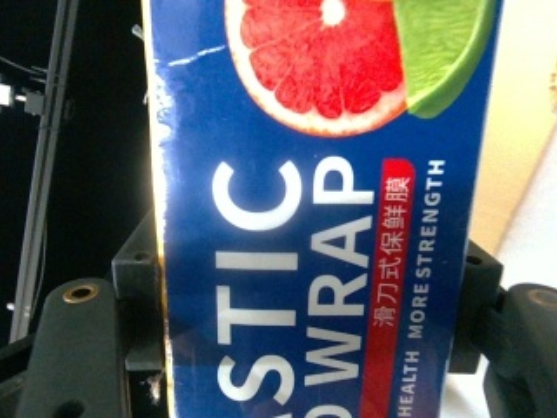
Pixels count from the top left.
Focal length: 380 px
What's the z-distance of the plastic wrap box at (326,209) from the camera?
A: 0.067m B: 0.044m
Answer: A
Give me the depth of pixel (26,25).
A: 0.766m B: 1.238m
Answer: A
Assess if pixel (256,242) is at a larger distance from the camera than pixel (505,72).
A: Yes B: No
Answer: B
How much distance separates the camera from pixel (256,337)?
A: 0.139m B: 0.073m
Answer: B
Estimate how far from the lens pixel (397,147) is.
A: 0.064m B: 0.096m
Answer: A
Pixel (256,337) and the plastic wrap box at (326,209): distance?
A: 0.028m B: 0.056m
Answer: A
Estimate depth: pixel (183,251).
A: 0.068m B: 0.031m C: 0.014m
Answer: A
